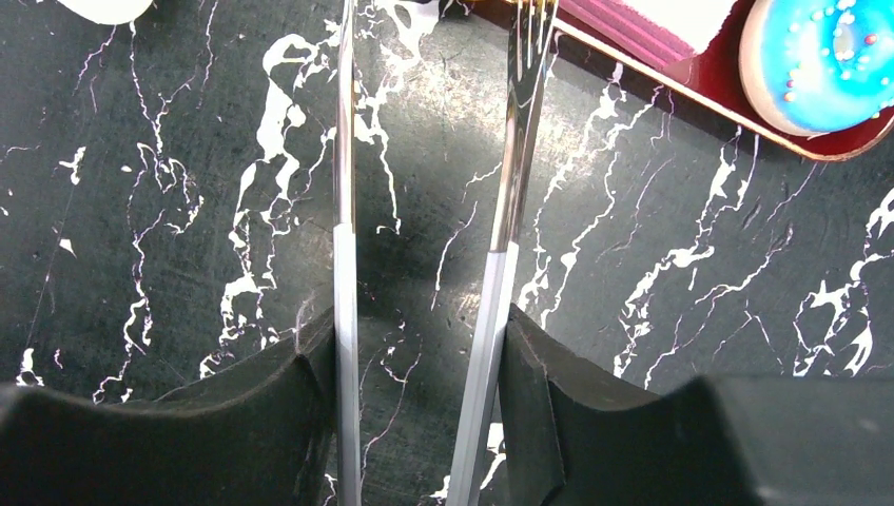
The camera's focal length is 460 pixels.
Query: Is the gripper's horizontal pixel coordinate larger or smaller than the blue donut near (817, 42)'s, when x is measured from the left edge of the camera image?
Result: Smaller.
Query: Someone sees this photo reflected in a mirror. Which half, left or right, should they look at to find the blue donut near (817, 42)?
Result: Left.
